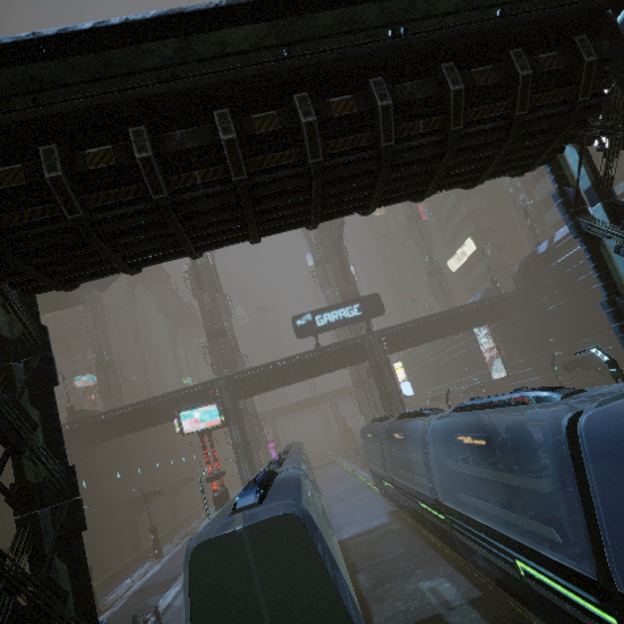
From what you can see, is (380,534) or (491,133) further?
(380,534)

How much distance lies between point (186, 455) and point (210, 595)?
64.5 m

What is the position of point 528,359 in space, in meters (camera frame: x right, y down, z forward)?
(19.65, 4.37, 36.89)

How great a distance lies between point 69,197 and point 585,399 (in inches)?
1407

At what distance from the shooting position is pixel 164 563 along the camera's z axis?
29.9 metres

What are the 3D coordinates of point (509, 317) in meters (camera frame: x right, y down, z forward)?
(18.44, 0.57, 38.19)

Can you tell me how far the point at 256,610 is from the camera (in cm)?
677

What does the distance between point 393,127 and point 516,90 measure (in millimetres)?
2430

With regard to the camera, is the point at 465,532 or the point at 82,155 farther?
the point at 465,532

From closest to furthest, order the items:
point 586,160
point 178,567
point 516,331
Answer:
point 586,160
point 178,567
point 516,331

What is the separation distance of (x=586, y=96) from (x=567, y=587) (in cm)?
926

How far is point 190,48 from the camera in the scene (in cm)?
705

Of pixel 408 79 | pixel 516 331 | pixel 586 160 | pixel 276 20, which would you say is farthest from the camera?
pixel 516 331

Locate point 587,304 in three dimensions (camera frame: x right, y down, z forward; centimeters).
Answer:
(1940, -50, 2860)

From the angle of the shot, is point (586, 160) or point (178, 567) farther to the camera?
point (178, 567)

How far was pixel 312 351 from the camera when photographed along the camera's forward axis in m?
36.5

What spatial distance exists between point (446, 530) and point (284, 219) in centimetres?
1245

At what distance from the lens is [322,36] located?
24.6 feet

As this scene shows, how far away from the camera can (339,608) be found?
6.78m

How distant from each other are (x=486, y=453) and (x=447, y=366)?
47387 millimetres

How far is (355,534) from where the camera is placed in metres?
25.2

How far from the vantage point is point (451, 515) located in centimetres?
1328

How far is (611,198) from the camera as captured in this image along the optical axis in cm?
1046
